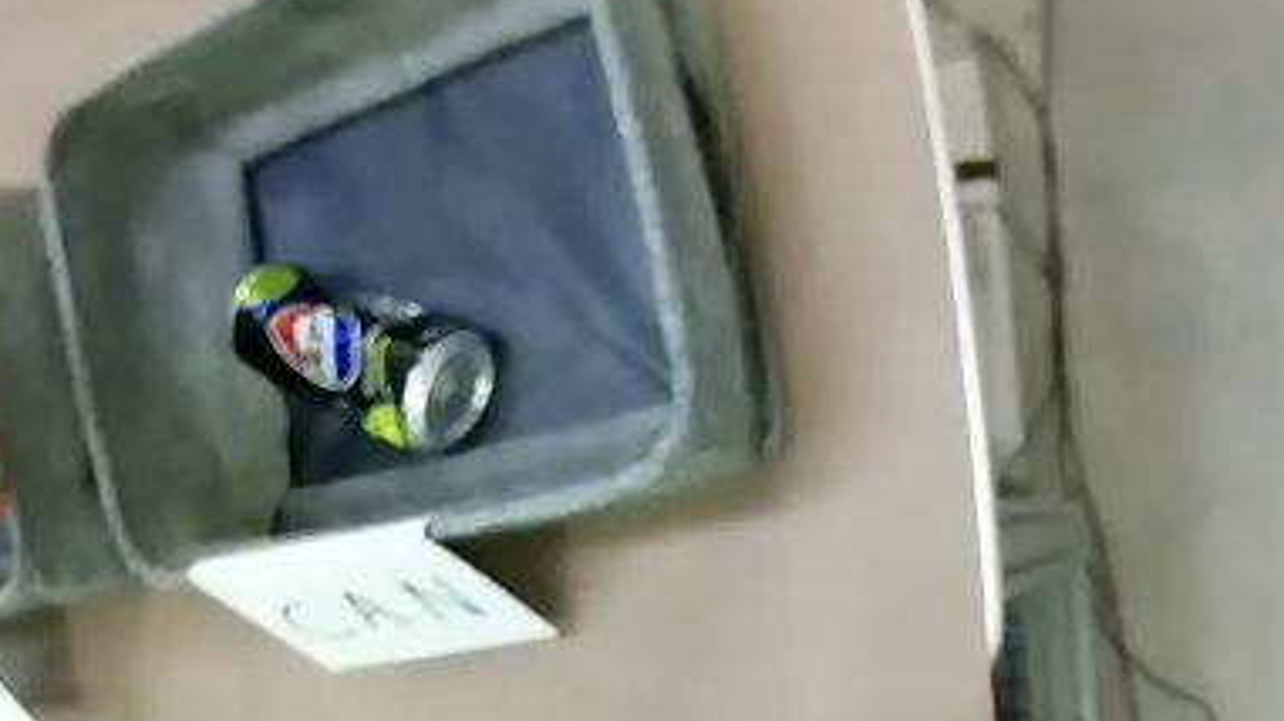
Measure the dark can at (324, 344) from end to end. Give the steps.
Physical size ≈ 12.1 cm
Endpoints: (234, 308), (488, 409)
Size in pixels = √((488 - 234)² + (409 - 308)²) = 273 px
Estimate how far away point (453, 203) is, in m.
0.53
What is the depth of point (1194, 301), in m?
1.09
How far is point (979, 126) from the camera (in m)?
1.18
